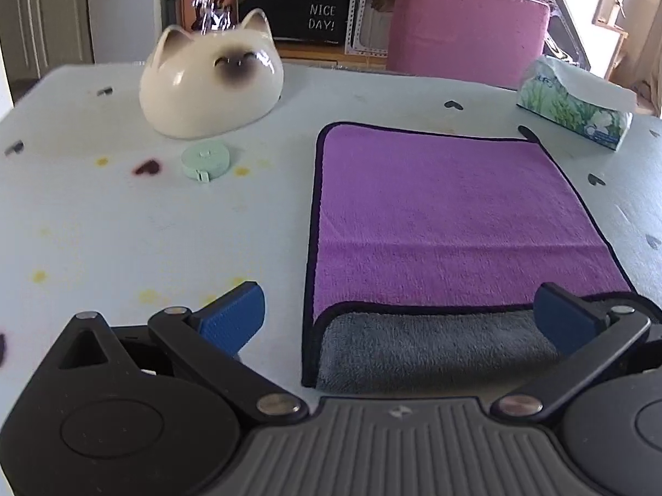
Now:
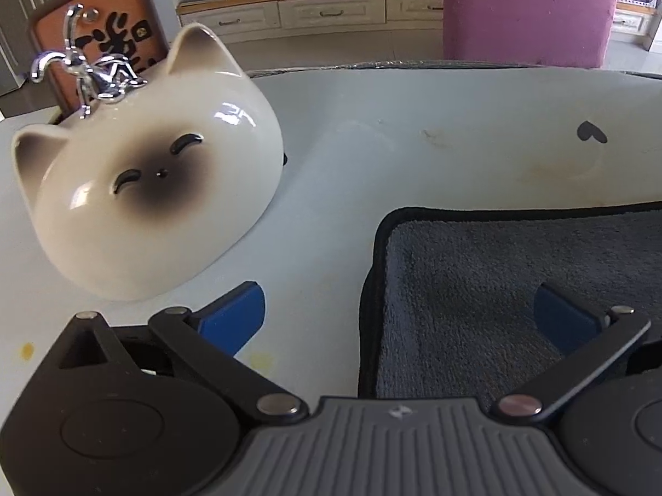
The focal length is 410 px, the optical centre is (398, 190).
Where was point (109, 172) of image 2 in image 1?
[213, 56]
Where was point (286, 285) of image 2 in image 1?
[278, 138]
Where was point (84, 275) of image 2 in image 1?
[170, 113]
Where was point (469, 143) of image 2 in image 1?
[380, 101]
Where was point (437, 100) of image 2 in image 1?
[365, 85]
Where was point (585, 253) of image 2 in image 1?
[435, 139]
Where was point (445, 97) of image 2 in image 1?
[370, 84]
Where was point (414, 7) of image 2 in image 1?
hidden
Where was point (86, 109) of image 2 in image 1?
[203, 31]
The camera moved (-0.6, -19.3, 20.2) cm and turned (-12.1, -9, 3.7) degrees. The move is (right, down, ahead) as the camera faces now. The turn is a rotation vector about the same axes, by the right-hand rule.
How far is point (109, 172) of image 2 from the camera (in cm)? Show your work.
Match in image 1: (213, 56)
Lens distortion: too large to triangulate
Depth by eye ≈ 15.6 cm
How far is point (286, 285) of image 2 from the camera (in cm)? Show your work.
Match in image 1: (278, 138)
Lens distortion: small
With the camera's turn undone = (278, 138) rotated by (12.1, 9, -3.7) degrees = (336, 56)
Parallax in y = 56 − 285 = -229 px
Pixels from centre = 56 − 190 = -134 px
Depth = (focal length × move down − pixels from centre × move ahead) ÷ parallax = (410 × (-19.3) − (-134) × 20.2) ÷ (-229) = (-7913 − (-2706.8)) ÷ (-229) = -5206.2 ÷ (-229) = 22.7 cm
